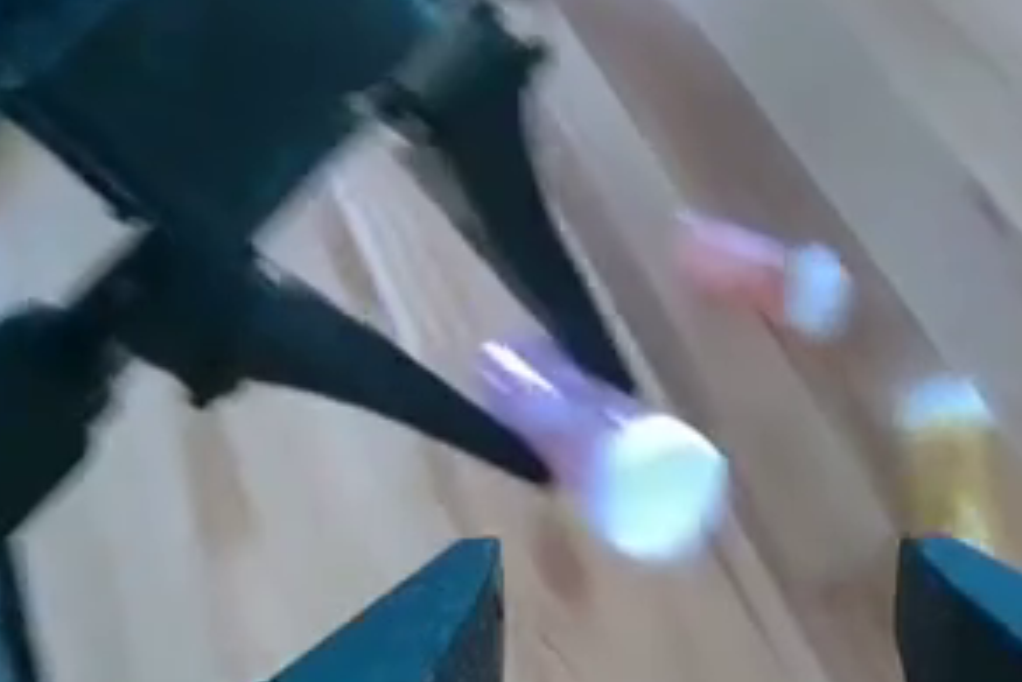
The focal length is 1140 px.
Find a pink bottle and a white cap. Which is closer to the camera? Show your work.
Pink bottle: at (593, 442), depth ≈ 24.4 cm
White cap: at (817, 281), depth ≈ 40.2 cm
Compare the depths: 24.4 < 40.2
Answer: pink bottle
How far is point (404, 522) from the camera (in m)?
0.448
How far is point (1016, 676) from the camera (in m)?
0.081
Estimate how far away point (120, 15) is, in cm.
16.6
